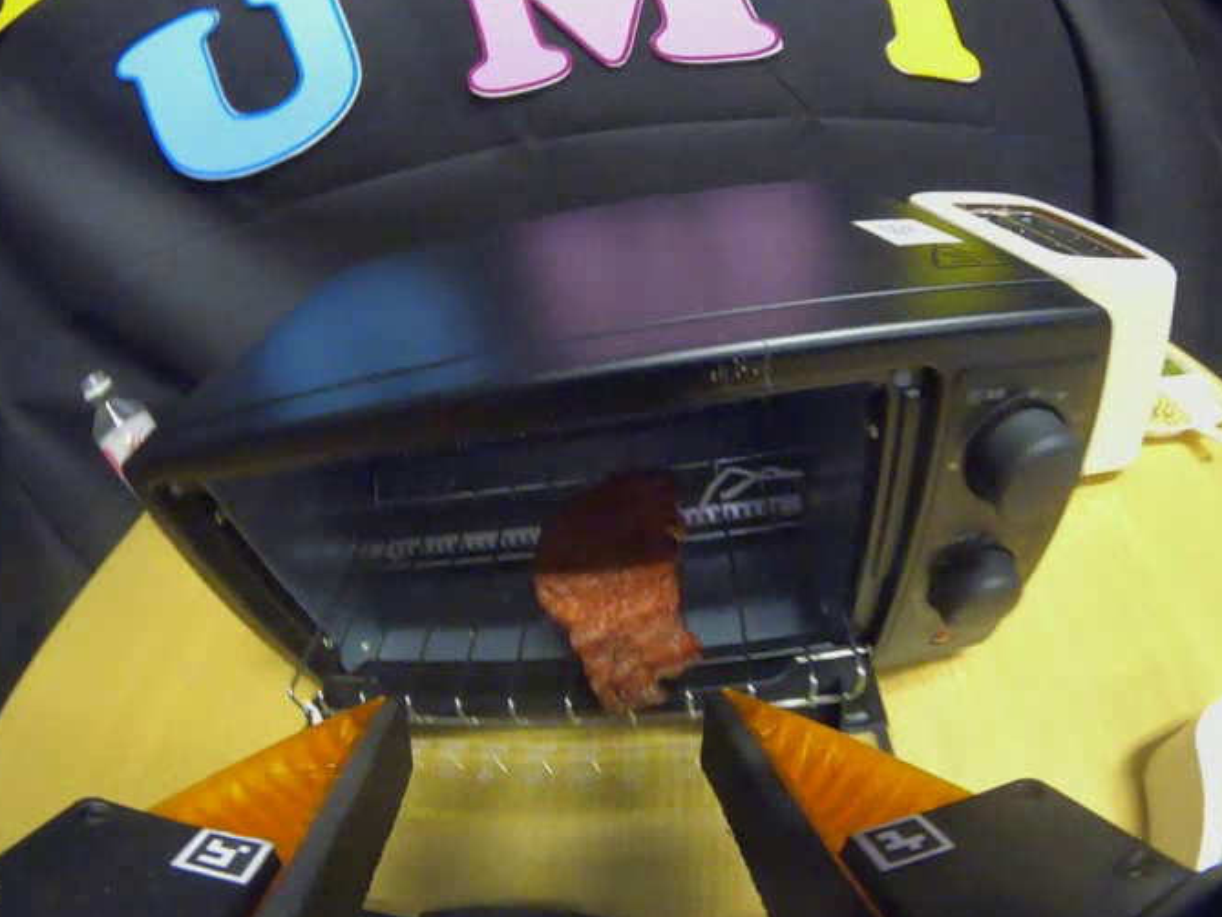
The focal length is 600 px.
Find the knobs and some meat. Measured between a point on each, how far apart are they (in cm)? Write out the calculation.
Knobs: pixel (1018, 457), depth ≈ 12.1 cm
Meat: pixel (616, 598), depth ≈ 20.4 cm
Difference across the image ≈ 11.4 cm
Depth difference = 20.4 - 12.1 = 8.3 cm
Distance = sqrt(difference across the image^2 + depth difference^2) = sqrt(11.4^2 + 8.3^2) = 14.1 cm
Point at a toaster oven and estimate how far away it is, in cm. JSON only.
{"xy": [455, 333], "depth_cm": 17.4}
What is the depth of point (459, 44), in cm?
46.4
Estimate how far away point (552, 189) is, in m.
0.564
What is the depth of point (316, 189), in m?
0.556
